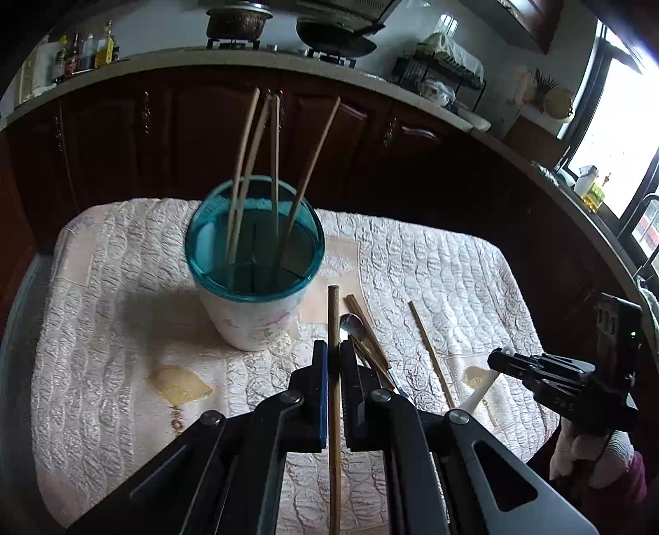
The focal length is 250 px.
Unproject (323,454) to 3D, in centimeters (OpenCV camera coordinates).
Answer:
(-0.5, 16.8, 20.7)

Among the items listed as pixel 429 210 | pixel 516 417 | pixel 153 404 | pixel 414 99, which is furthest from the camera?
pixel 429 210

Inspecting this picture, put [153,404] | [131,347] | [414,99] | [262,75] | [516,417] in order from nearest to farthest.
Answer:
[153,404] < [131,347] < [516,417] < [262,75] < [414,99]

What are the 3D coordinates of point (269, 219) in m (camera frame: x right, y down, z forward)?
(-0.059, -0.063, 0.243)

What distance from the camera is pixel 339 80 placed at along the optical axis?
0.604m

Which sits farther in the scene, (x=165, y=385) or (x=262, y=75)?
(x=262, y=75)

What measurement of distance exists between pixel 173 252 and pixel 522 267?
3.150ft

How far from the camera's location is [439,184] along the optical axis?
1.048 metres

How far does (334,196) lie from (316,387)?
98.1 centimetres

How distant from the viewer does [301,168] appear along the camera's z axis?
2.790ft

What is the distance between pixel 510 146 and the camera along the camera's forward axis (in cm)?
104.8

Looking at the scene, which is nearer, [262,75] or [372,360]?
[372,360]

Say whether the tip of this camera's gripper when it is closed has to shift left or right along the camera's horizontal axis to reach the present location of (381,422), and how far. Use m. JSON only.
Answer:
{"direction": "right", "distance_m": 0.017}

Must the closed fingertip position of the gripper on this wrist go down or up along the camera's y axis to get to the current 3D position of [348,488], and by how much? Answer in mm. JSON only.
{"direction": "down", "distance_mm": 166}

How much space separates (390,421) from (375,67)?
1.542 meters

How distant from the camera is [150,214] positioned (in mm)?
277

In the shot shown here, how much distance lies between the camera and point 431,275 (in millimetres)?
418

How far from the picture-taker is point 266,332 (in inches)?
8.88

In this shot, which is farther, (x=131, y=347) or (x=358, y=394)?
(x=131, y=347)

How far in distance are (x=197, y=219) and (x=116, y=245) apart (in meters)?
0.178

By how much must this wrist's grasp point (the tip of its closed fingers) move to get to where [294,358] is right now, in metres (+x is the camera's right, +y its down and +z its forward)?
(-0.038, 0.049, 0.139)

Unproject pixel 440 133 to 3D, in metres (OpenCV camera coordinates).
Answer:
(0.457, -0.612, 0.835)

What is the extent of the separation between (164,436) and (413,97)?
3.447 feet

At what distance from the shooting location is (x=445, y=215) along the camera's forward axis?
106.0 cm

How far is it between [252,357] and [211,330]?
5.7 centimetres

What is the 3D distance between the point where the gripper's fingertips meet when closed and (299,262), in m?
0.115

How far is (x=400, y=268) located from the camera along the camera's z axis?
0.399m
